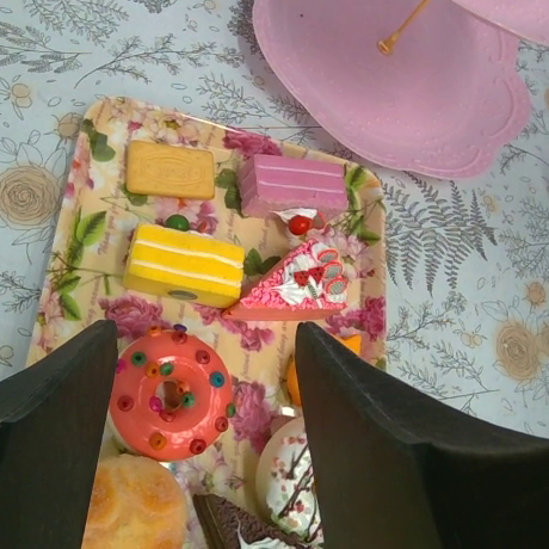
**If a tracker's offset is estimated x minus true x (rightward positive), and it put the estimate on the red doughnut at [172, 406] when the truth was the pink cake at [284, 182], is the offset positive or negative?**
negative

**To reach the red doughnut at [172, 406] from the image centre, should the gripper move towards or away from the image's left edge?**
towards

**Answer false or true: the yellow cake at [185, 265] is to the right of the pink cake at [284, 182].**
false

